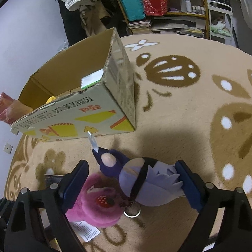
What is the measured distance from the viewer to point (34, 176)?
8.21 inches

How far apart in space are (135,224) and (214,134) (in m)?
0.168

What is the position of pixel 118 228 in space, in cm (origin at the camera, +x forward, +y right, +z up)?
(12.3, -1.2, -14.4)

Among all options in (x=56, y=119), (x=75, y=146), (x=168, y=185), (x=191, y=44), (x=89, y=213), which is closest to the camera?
(x=168, y=185)

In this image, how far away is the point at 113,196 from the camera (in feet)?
0.394

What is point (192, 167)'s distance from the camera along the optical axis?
13.1 cm

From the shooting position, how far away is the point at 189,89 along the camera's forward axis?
0.600ft

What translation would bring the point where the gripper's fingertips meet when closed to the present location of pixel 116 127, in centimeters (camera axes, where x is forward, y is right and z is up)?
(4.3, -2.0, 3.8)

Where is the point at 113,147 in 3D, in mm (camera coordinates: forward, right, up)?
(184, -20, -34)

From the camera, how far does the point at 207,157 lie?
12.9 cm

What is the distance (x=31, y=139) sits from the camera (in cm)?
29.3

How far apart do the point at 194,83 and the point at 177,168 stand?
16.8cm

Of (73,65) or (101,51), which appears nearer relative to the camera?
(101,51)

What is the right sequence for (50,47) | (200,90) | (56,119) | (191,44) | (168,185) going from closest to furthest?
1. (168,185)
2. (56,119)
3. (200,90)
4. (191,44)
5. (50,47)

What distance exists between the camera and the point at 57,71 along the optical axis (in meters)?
0.227

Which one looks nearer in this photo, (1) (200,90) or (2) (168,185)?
(2) (168,185)

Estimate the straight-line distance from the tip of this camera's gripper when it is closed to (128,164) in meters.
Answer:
0.023

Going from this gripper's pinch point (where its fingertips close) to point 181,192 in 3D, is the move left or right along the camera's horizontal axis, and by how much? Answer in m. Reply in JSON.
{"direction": "right", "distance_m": 0.042}

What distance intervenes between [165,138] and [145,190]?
3.54 inches

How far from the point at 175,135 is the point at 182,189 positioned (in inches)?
3.48

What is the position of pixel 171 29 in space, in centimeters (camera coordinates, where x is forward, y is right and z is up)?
(70.2, 37.1, 81.0)

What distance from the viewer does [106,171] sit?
117mm

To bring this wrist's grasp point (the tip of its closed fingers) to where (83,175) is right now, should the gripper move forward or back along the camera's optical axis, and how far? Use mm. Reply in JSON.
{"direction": "back", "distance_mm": 35}

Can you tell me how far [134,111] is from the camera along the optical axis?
7.56 inches

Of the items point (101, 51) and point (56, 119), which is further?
point (101, 51)

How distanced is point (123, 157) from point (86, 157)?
9.8 centimetres

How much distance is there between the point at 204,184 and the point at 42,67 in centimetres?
34.0
